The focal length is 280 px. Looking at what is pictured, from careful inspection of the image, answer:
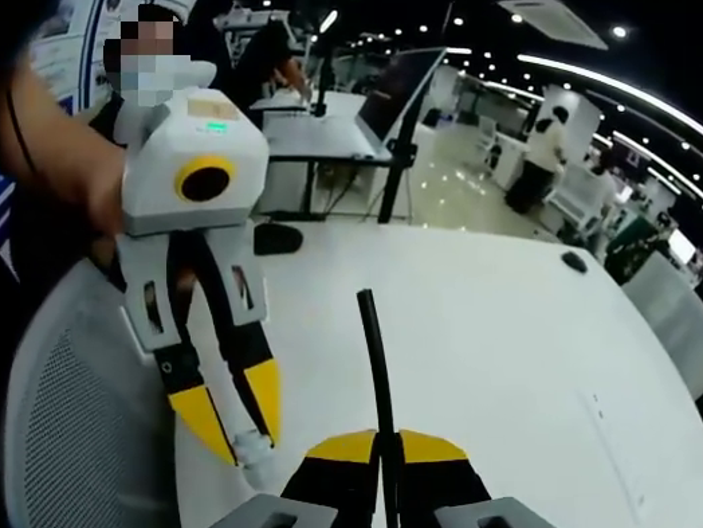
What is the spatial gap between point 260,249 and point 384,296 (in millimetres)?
215

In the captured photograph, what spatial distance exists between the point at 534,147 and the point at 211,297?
3.765 metres

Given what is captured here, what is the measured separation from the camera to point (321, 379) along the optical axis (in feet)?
0.998

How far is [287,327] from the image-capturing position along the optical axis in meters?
0.355

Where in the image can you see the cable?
[374,362]

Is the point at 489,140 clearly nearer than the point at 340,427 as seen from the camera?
No

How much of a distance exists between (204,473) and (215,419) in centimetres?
16.5

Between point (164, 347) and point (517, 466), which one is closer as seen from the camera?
point (164, 347)

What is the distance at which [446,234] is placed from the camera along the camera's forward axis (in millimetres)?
624

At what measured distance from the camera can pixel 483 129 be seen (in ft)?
13.029

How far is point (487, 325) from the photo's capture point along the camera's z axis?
0.417 m

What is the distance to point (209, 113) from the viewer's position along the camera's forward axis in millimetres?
104

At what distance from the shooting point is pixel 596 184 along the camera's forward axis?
1908mm

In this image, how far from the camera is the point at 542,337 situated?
16.28 inches

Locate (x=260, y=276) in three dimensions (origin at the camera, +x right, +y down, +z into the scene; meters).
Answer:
(-0.053, 0.006, 0.162)

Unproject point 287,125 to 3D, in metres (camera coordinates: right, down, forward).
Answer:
(-0.163, -0.346, 0.639)

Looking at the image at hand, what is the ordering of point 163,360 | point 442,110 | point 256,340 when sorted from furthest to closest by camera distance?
1. point 442,110
2. point 256,340
3. point 163,360

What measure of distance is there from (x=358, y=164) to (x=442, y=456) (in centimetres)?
49.6
